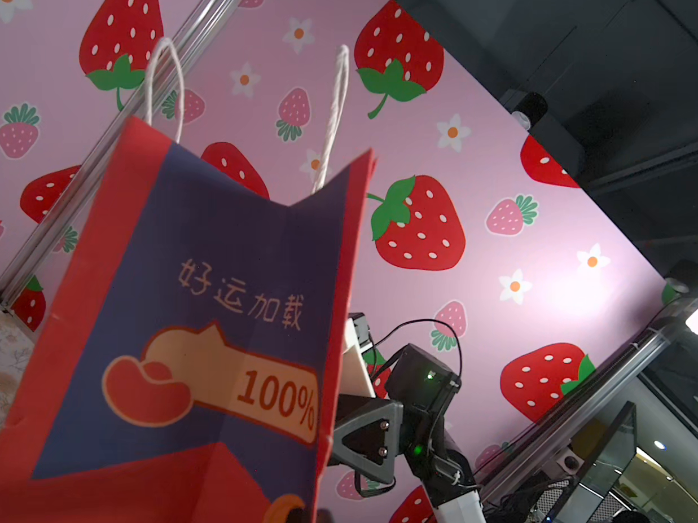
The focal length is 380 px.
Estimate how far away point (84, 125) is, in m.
0.693
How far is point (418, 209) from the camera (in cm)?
70.3
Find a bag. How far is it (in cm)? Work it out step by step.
Position in the image: (162, 447)
Opposite edges: (36, 347), (324, 465)
Size in pixels = √((324 − 36)² + (465 − 347)²) = 311 px
Actual size ≈ 8.6 cm
Depth = focal length × actual size ÷ size in pixels = 380 × 8.6 ÷ 311 = 10.5 cm
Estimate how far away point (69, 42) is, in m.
0.571
